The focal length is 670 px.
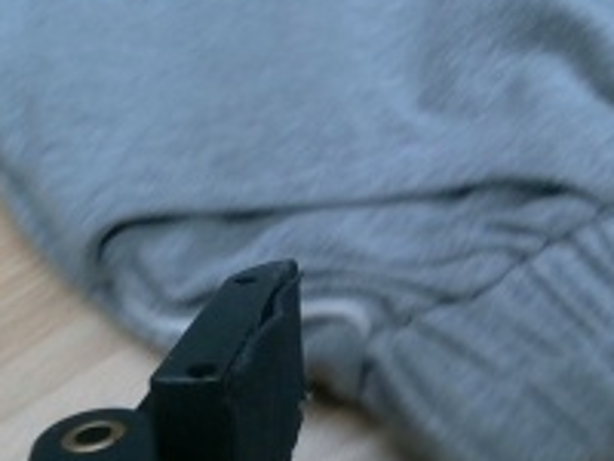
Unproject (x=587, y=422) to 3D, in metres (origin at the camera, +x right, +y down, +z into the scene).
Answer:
(0.045, 0.031, 0.101)

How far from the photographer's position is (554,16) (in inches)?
6.40

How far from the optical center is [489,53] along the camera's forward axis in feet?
0.550

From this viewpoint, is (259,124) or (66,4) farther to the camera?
(66,4)

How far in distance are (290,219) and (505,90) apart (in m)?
0.062

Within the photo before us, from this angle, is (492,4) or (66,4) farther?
(66,4)

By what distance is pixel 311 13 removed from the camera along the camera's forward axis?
0.662 feet

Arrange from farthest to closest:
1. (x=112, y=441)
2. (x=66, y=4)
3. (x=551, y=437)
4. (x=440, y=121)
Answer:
(x=66, y=4) → (x=440, y=121) → (x=551, y=437) → (x=112, y=441)

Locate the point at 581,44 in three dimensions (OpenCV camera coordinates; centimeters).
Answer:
(6.7, -4.5, 15.8)

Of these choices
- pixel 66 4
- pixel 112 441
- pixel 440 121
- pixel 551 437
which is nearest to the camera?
pixel 112 441

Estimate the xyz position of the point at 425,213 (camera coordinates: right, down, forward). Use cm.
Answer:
(2.7, -0.4, 14.9)

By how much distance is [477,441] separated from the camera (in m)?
0.115

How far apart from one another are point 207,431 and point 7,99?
131 mm

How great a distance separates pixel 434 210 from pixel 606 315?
0.048 meters

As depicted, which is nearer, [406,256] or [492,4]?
[406,256]

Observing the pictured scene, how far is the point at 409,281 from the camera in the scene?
0.137 metres

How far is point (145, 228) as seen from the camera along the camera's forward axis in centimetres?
14.2

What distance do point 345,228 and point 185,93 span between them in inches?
2.29

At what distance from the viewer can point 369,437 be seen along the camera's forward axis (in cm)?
12.8

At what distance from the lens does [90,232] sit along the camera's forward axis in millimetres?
139

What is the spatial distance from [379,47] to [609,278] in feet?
0.319

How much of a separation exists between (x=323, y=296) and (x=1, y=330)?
70 mm

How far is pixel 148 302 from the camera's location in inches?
5.57
